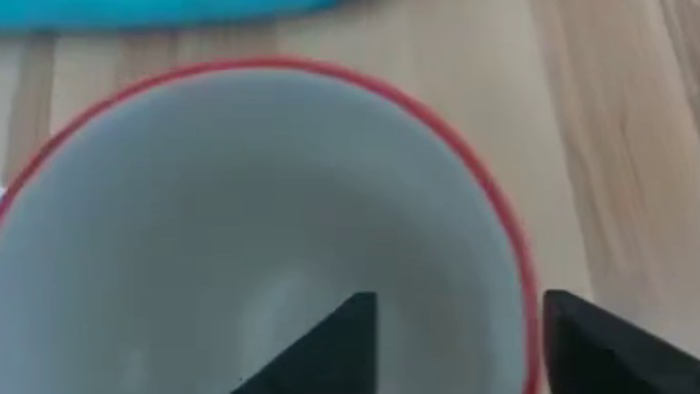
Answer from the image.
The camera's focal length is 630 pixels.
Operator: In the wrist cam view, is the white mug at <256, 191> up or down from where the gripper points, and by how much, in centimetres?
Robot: Up by 1.5 centimetres
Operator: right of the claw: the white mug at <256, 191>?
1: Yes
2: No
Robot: 2
